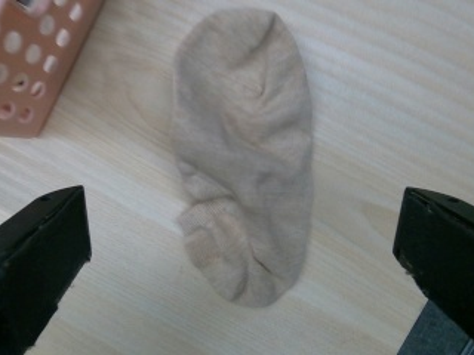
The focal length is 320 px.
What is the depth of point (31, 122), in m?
0.174
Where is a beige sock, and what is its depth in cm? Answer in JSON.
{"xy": [243, 107], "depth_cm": 18.3}
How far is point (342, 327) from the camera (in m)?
0.186
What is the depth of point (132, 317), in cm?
19.3
